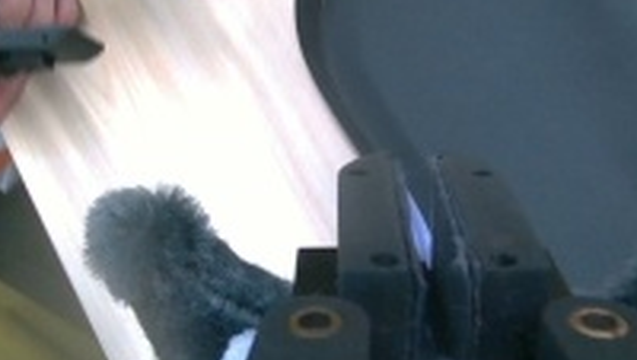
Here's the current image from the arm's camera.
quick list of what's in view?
gripper jaws, fuzzy grey item, dark panel with curved edge, pale wood surface, part of a hand
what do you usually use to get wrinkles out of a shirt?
an iron
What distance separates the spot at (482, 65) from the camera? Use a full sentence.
Measured from the camera, the spot at (482, 65) is 31.3cm away.
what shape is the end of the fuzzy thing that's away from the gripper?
It's rounded, like a fluffy ball.
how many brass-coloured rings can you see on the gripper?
two
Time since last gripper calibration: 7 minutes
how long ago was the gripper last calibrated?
It was last calibrated 7 minutes ago.
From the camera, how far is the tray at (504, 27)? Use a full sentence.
Looking through the camera, the tray at (504, 27) is about 31.2cm away.
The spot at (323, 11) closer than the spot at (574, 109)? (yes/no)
no
